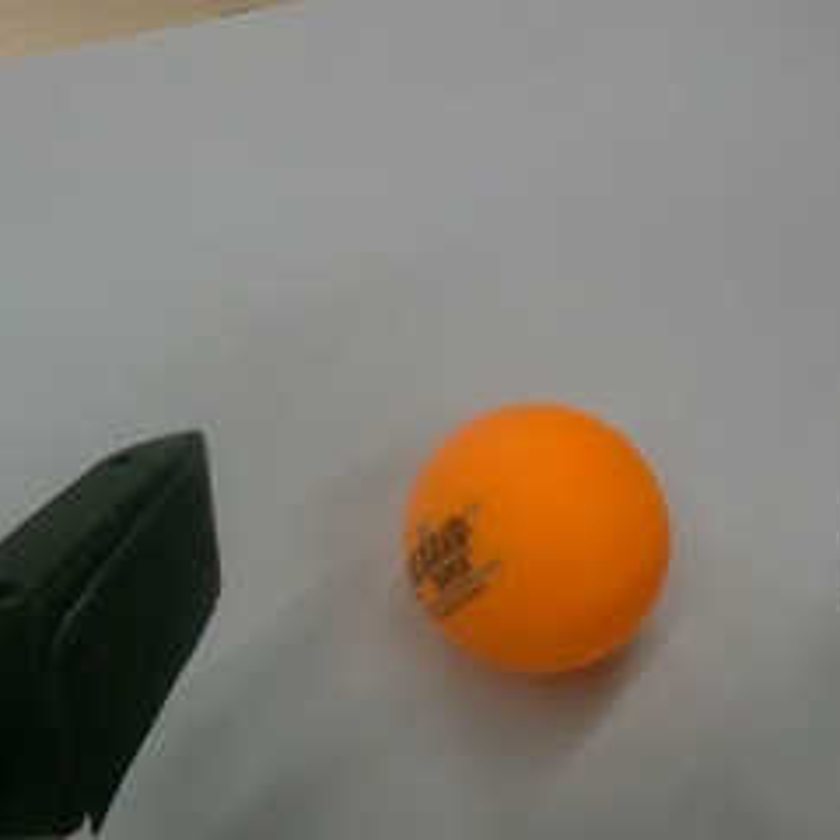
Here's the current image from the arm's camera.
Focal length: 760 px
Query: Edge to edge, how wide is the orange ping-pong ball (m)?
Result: 0.037 m
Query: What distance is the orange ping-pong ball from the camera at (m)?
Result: 0.098 m
